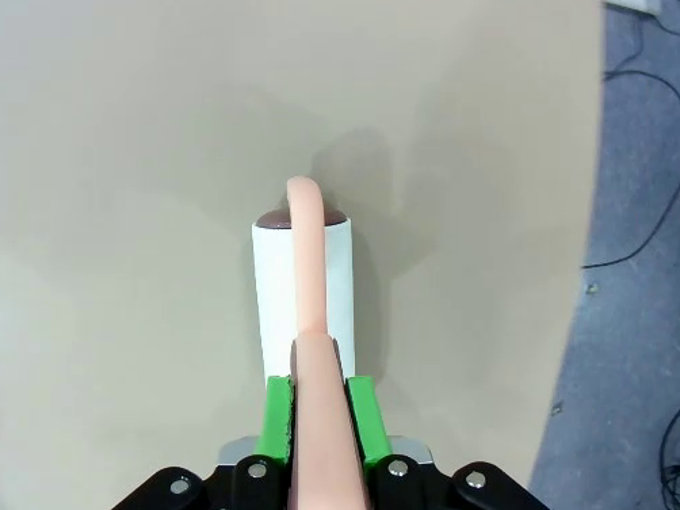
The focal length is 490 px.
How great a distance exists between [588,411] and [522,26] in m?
1.302

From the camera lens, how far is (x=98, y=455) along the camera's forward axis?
30.7 centimetres

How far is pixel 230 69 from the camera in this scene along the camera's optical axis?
236 millimetres

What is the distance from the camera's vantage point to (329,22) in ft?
0.735

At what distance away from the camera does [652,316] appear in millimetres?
1134

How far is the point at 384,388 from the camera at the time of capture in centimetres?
26.1

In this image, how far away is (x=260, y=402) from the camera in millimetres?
275

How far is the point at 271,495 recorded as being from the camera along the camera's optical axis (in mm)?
104

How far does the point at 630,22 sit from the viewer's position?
3.221 ft

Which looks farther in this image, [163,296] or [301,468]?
[163,296]

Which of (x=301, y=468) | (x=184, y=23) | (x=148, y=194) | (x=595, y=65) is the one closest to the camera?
(x=301, y=468)

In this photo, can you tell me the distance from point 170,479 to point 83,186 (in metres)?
0.213

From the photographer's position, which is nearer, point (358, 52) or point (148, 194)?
point (358, 52)

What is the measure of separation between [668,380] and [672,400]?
0.078m

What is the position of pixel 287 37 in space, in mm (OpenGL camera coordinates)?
(-25, 108, -229)

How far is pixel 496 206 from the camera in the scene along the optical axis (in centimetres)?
23.0

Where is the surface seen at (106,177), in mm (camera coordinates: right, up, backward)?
(-134, 46, -259)

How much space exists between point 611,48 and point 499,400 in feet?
3.682

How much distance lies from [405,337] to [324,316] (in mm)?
77

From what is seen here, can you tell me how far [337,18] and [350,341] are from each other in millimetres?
155

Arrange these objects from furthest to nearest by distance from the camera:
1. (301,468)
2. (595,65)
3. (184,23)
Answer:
(184,23)
(595,65)
(301,468)

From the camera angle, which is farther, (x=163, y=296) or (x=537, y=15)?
(x=163, y=296)

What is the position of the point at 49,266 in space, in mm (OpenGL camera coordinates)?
(-186, -5, -279)
